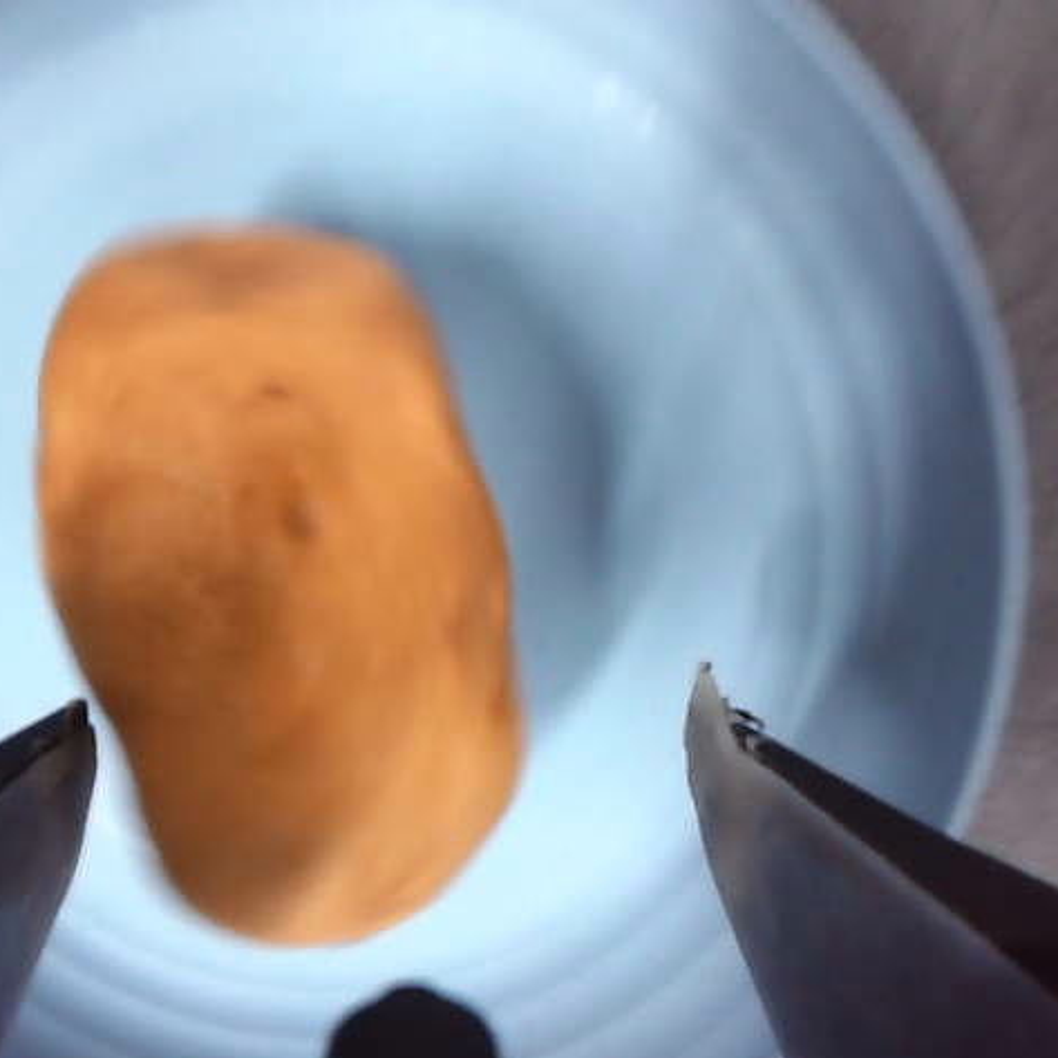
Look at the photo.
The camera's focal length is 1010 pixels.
What's the real length of the orange-brown oval potato, longest dimension, in inches? Answer in JSON. Answer: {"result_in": 3.4}
Does the orange-brown oval potato fit in 3 in of space side to side? Answer in JSON. Answer: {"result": true}
Along the viewing direction, how far away is the orange-brown oval potato, in inches? Answer in JSON. Answer: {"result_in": 4.4}
